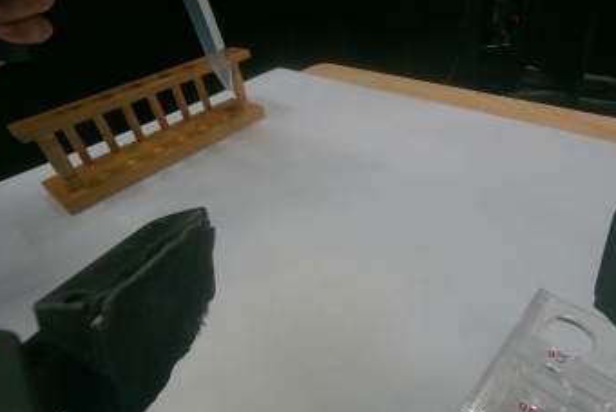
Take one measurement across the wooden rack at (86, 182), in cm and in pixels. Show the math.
Actual span ~ 21.5 cm
Edge pixels: (52, 165), (246, 98)
Span in pixels = sqrt((246 - 52)**2 + (165 - 98)**2) = 205 px
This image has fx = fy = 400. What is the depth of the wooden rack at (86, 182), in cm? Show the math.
Distance = focal length * actual span / span in pixels = 400 * 21.5 / 205 = 42.0 cm
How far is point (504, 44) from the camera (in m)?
1.796
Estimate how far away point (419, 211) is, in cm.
32.4
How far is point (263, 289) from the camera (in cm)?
27.3
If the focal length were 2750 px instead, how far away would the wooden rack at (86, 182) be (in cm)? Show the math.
Distance = focal length * actual span / span in pixels = 2750 * 21.5 / 205 = 288.4 cm
